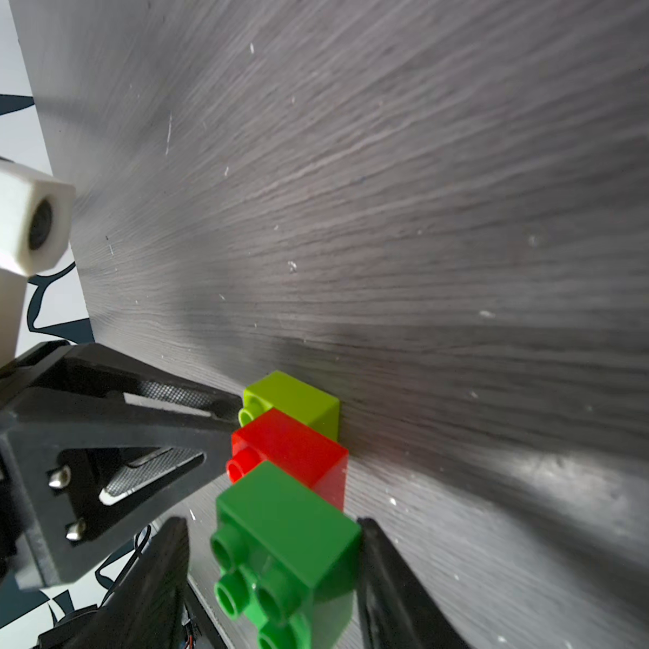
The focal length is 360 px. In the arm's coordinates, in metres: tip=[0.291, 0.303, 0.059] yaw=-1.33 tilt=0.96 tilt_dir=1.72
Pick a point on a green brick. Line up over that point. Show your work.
Green brick: pixel (283, 533)
Where the gripper would land: (280, 535)
Error right in the image ~ 0.008 m
Error up in the image ~ 0.011 m
Image right, in the arm's axes = (cos(yaw), sin(yaw)) = (cos(-1.33), sin(-1.33)) = (0.238, -0.971)
Image up, in the arm's axes = (-sin(yaw), cos(yaw)) = (0.971, 0.238)
Move = error right * image right + error up * image up = 0.008 * (0.238, -0.971) + 0.011 * (0.971, 0.238) = (0.013, -0.005) m
Goal = tip + move = (0.291, 0.303) + (0.013, -0.005) = (0.304, 0.298) m
Distance to move = sqrt(0.013**2 + (-0.005)**2) = 0.014 m
Lined up before the move (within 0.02 m)? 0.014 < 0.02, so yes
